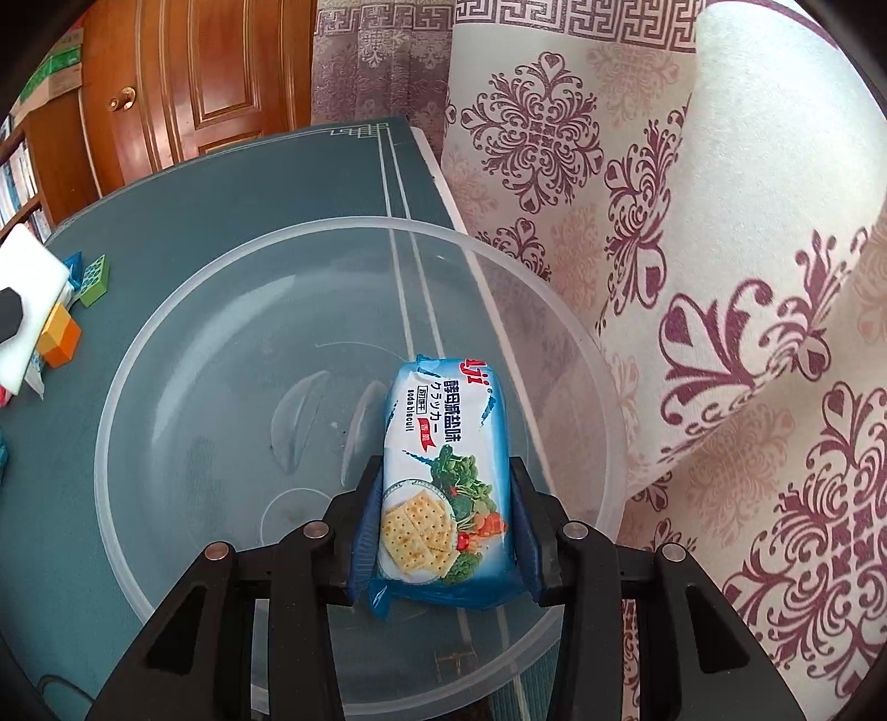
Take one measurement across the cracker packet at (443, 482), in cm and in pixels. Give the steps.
Physical size ≈ 4.0 cm
Endpoints: (384, 486), (509, 478)
Size in pixels = √((509 - 384)² + (486 - 478)²) = 125 px
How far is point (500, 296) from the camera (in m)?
0.17
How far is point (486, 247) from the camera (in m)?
0.17
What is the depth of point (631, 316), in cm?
10.7
